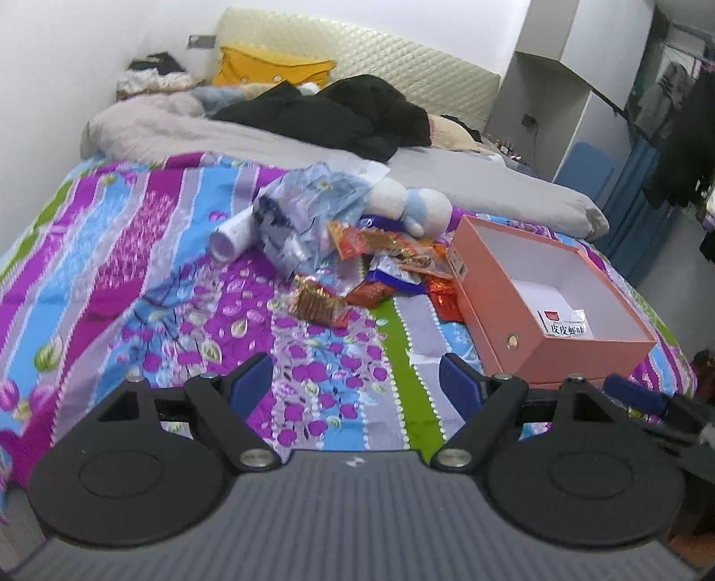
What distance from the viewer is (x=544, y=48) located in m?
1.436

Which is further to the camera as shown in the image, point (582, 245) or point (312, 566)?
point (582, 245)

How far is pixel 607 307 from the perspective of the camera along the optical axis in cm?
54.1

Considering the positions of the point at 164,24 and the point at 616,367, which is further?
the point at 164,24

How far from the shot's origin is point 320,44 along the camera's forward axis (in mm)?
1559

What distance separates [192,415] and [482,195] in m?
0.906

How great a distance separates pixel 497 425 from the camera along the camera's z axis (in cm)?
7.0

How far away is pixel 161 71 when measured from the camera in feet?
4.386

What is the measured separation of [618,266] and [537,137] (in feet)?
3.861

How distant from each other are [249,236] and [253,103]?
22.43 inches

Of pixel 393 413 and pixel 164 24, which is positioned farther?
pixel 164 24

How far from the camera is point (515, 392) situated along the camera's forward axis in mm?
86

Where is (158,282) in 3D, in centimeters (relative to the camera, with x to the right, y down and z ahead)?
(-24.7, 0.3, 36.6)

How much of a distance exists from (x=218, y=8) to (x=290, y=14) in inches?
17.95

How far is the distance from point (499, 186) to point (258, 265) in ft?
2.674

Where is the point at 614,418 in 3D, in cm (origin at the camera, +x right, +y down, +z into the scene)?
(6.7, 3.6, 6.3)

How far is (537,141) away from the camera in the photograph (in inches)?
79.07

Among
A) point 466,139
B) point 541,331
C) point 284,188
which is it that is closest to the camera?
point 541,331

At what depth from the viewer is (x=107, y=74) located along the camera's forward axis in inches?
40.79

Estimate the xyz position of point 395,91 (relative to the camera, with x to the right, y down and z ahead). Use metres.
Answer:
(0.131, -0.643, 1.008)

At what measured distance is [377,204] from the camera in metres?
0.603

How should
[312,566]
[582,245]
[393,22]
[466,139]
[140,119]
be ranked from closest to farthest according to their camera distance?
[312,566]
[140,119]
[582,245]
[466,139]
[393,22]

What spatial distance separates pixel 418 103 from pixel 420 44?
39.6 cm
